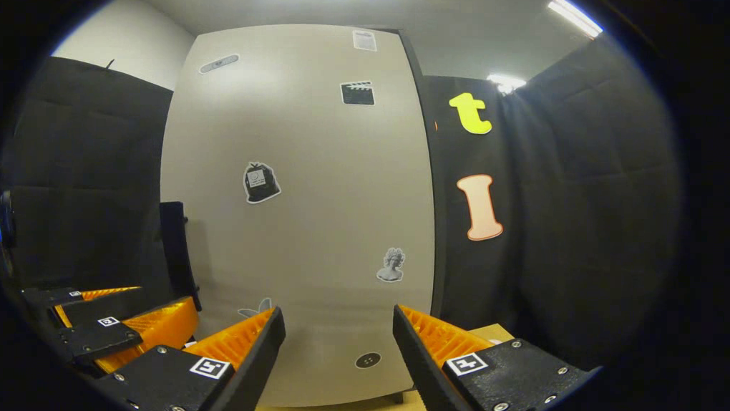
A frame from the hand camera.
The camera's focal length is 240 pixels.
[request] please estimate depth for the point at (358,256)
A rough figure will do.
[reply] Estimated at 0.27 meters.
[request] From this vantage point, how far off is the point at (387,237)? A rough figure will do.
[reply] 0.28 meters from the camera.
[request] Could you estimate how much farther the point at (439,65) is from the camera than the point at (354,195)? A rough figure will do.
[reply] 0.86 meters more distance.
